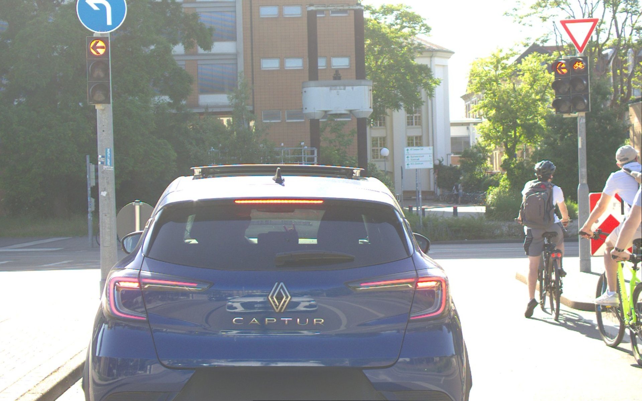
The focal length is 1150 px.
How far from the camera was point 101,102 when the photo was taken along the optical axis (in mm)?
52683

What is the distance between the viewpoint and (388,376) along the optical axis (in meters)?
4.86

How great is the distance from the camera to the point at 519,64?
258ft

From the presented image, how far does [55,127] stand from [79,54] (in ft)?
11.3

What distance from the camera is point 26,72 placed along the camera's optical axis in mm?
50900

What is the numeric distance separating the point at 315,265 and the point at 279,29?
2971 inches

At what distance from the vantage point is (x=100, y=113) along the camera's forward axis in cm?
5296

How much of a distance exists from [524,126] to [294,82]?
52.5 ft

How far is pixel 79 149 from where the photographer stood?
50.8 metres

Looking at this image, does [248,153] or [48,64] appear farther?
[48,64]

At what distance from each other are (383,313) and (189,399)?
0.90 m

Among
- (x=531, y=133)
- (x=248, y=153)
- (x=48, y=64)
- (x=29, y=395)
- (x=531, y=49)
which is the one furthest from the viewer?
(x=531, y=133)

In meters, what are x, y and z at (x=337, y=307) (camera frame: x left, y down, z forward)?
(-0.08, 0.47, 4.87)

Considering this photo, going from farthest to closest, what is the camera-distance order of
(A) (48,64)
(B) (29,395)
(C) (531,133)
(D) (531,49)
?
(C) (531,133), (D) (531,49), (A) (48,64), (B) (29,395)

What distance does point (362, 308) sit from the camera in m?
4.89

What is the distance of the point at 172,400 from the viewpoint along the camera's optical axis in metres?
4.83

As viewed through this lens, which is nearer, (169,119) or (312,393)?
(312,393)

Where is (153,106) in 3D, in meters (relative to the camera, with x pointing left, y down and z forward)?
(7.72, -4.15, 53.37)

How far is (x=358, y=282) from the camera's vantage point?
496 centimetres

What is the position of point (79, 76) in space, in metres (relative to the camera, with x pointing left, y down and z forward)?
(10.83, -5.39, 51.74)

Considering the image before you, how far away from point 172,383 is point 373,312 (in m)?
0.90

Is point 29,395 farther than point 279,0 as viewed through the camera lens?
No

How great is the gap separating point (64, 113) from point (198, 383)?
161ft
